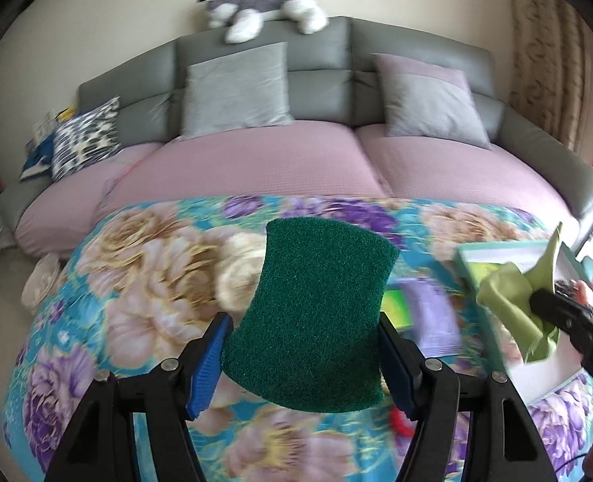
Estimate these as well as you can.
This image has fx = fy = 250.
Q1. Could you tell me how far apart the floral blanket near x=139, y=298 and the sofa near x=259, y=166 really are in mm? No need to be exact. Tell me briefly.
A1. Looks like 374 millimetres.

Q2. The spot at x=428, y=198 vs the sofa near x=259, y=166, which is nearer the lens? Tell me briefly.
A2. the spot at x=428, y=198

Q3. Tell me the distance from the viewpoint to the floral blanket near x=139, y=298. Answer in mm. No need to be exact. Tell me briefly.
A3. Roughly 268 millimetres from the viewpoint.

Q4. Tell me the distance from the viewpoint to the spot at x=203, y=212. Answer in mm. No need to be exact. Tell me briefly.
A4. Looks like 403 millimetres.

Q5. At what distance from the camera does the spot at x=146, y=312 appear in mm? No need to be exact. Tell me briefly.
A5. Estimated at 254 millimetres.

